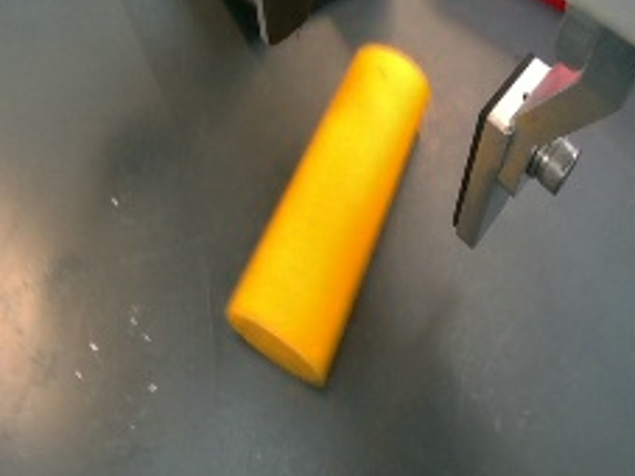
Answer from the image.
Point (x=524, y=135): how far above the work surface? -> It's 0.074 metres up.
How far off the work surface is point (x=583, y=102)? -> Its height is 0.086 metres.
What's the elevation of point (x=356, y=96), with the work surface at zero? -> It's 0.023 metres up.
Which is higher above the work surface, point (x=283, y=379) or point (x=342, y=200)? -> Point (x=342, y=200) is higher.
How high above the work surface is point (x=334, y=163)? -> Its height is 0.023 metres.
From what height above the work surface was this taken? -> The camera is at 0.146 metres.
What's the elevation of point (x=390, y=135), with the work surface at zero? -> It's 0.021 metres up.
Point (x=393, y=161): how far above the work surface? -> It's 0.018 metres up.
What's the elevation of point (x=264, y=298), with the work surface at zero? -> Its height is 0.022 metres.
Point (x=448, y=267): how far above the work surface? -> It's 0.000 metres up.
